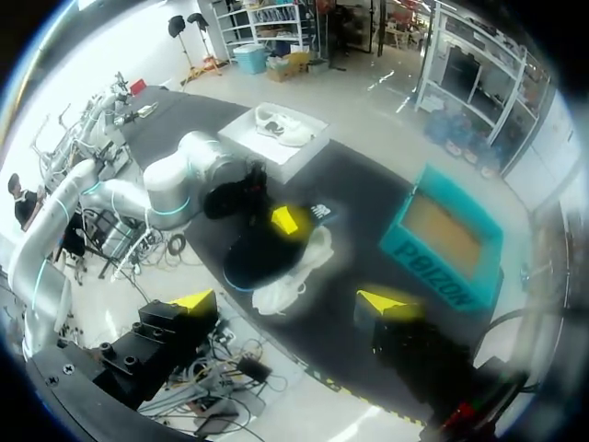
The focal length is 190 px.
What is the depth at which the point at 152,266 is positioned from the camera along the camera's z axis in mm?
1437

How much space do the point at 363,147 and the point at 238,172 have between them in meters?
1.813

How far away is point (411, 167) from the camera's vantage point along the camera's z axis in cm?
161.3

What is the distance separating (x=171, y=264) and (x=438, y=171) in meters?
1.839

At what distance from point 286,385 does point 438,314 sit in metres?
0.983

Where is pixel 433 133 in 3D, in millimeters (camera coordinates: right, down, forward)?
(1704, -1062, 1631)

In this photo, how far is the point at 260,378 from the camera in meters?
0.905

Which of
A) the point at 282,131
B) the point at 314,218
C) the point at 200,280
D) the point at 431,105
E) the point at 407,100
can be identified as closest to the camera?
the point at 314,218

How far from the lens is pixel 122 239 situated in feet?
4.617

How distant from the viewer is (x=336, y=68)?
270.9 cm

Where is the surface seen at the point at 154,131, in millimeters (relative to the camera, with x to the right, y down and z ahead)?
(-994, -682, 1069)

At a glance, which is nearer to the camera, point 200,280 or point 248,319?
point 248,319

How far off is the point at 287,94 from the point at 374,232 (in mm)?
2605

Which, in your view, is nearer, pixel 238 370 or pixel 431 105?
pixel 238 370

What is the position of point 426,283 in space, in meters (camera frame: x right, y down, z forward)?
(0.428, 0.186, 0.470)

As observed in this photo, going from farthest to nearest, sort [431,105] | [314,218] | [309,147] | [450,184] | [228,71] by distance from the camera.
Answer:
[228,71] > [431,105] > [309,147] > [450,184] > [314,218]

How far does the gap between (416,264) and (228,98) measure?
3.266 m

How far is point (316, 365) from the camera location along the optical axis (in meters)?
0.430

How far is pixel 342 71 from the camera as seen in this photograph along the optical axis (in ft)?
8.660

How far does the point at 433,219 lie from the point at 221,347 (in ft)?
4.345

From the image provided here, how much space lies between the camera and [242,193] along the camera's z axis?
31.1 centimetres

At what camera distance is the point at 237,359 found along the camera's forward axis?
96.7 centimetres

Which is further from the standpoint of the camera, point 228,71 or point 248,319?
point 228,71
